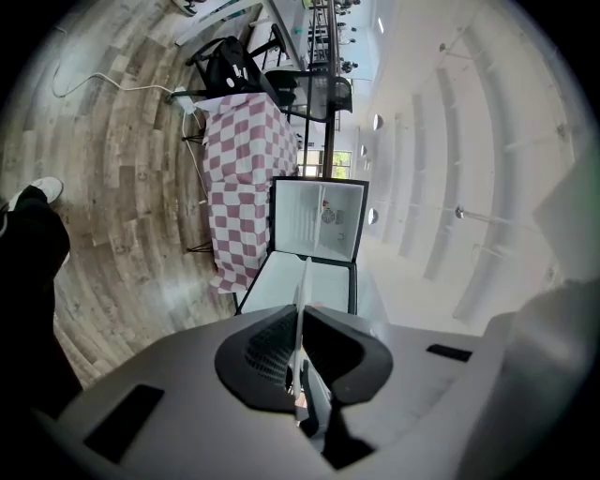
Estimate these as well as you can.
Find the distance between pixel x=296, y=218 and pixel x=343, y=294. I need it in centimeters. about 55.6 cm
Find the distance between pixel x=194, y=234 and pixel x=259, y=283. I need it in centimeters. about 90.1 cm
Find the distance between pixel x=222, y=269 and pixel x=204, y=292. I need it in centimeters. about 66.1 cm
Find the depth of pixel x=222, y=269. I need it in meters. about 0.839 m
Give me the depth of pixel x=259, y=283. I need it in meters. about 0.566 m
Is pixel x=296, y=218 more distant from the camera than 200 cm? no
